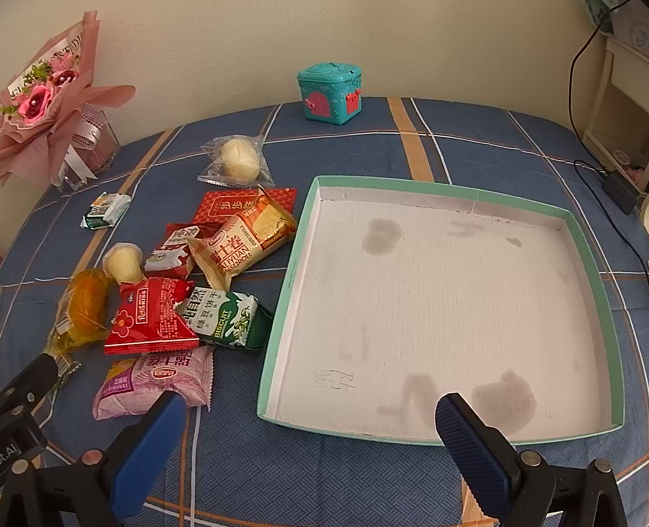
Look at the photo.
- what is distance of point (120, 222) to the camera
- 13.8 inches.
- Depth of point (436, 192) from the viewer?
- 11.2 inches.
- What depth would a depth sensor at the camera report for point (430, 452)?
- 6.4 inches.
- Is the camera closer to point (311, 61) than to point (292, 466)? (Y/N)
- N.
- In this picture, how far from the camera is point (290, 118)?
- 17.8 inches.
- If you stretched a string from point (430, 452) straight to point (508, 94), how long would it be?
- 25.2 inches.
